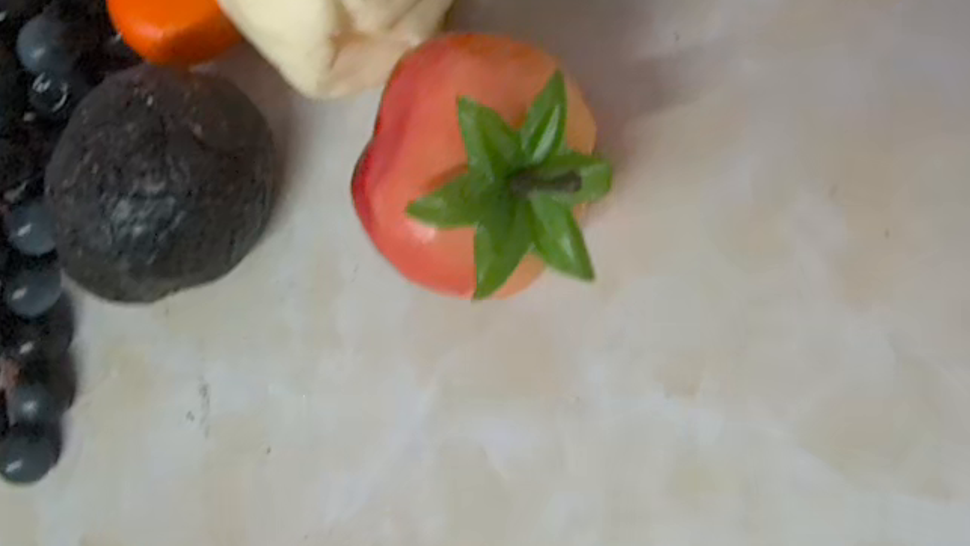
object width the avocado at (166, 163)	6 cm.
